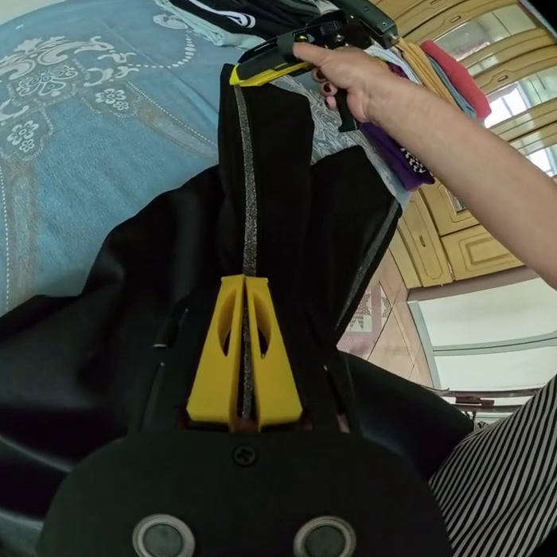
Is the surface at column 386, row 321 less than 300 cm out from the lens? Yes.
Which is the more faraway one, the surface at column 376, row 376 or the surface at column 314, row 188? The surface at column 314, row 188.
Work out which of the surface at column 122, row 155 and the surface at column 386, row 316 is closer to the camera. The surface at column 122, row 155.
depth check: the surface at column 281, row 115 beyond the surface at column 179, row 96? Yes.
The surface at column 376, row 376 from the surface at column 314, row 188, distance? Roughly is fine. 30 cm.
